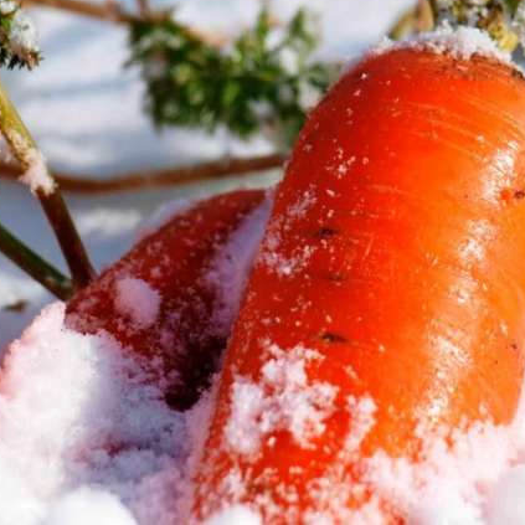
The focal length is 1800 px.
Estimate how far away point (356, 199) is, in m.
0.288
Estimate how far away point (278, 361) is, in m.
0.280
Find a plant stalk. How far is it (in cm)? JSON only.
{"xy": [157, 175], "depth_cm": 39.0}
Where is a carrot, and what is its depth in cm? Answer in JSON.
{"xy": [176, 292], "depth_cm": 31.3}
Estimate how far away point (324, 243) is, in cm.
28.7
